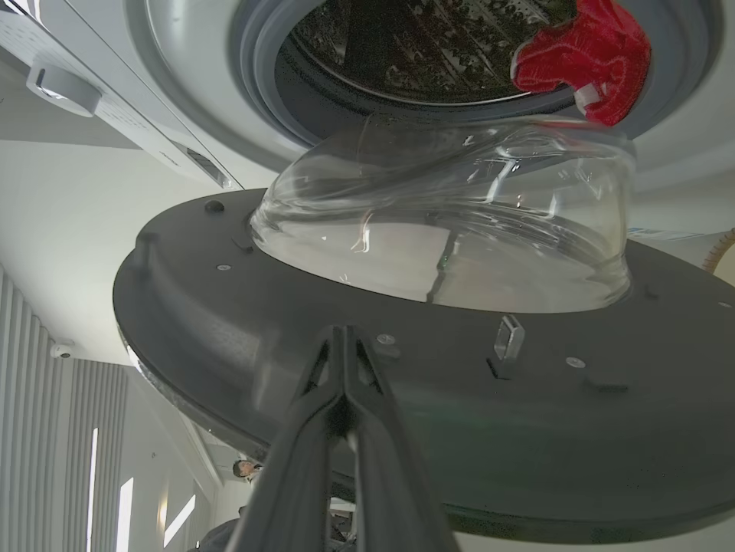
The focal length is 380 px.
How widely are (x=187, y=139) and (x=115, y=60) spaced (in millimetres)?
108

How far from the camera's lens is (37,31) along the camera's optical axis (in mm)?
212

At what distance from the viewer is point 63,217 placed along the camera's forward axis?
49.99 inches

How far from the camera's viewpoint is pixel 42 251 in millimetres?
1362

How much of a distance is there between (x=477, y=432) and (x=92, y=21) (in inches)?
11.16

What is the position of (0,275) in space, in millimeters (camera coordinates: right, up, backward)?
(-1562, 1, -1422)

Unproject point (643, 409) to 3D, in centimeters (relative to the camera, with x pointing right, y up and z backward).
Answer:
(9.9, -4.8, -14.4)

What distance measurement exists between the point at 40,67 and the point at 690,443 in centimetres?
44.0

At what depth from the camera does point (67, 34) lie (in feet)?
0.695

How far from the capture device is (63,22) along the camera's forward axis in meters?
0.199

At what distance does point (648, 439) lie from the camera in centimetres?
13.6

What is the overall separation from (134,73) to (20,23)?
69mm

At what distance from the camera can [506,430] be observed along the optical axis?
129 mm

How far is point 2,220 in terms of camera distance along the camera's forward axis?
127.2cm

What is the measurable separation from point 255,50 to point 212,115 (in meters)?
0.095

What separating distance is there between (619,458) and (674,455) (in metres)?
0.021

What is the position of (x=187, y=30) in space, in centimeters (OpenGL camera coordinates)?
(-10.6, 14.5, -20.9)

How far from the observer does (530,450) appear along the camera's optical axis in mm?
127
